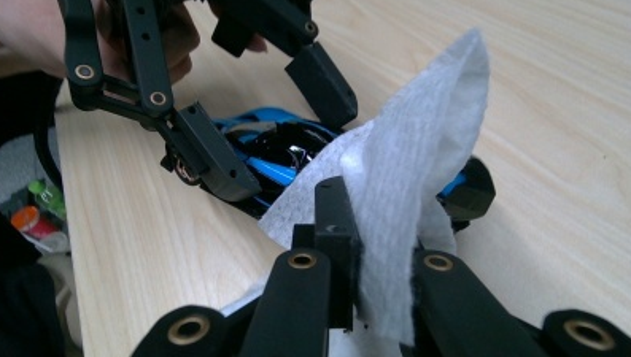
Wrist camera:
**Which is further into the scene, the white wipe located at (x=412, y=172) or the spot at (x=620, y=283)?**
the spot at (x=620, y=283)

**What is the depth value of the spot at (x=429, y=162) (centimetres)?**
7.9 centimetres

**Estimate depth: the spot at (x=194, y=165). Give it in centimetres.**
13.1 centimetres

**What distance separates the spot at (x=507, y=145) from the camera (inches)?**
7.2 inches

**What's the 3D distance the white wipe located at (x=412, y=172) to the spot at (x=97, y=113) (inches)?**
10.8 inches

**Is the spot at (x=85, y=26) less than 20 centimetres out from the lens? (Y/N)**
Y

